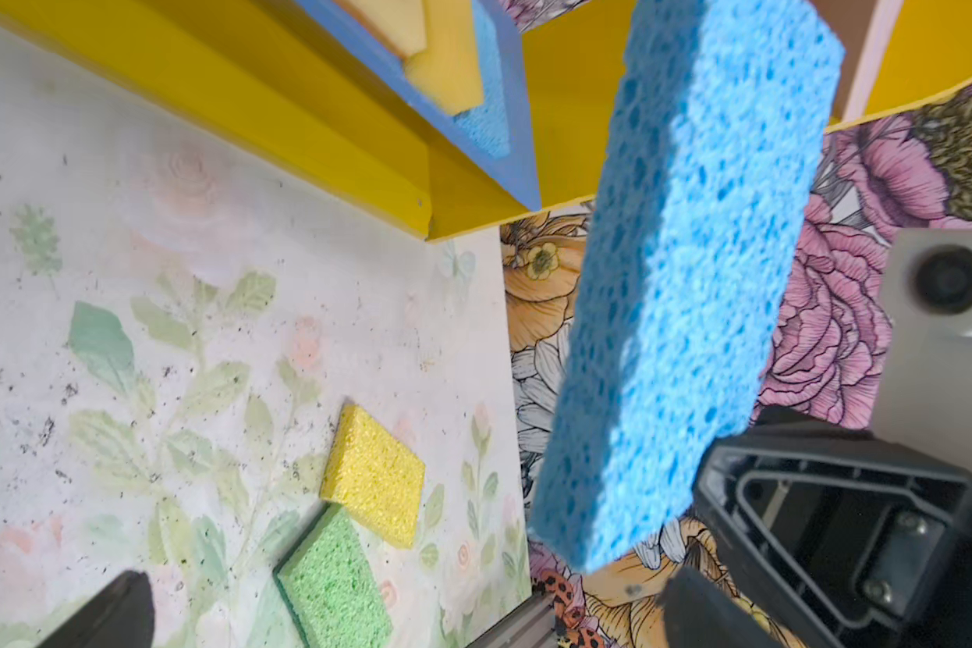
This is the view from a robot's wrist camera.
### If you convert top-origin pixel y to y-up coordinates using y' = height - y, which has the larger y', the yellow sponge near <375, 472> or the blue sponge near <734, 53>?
the blue sponge

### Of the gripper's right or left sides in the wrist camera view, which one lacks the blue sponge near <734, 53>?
left

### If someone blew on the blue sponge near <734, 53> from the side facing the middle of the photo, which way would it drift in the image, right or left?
right

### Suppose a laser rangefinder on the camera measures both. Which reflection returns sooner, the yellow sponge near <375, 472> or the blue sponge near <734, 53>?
the blue sponge

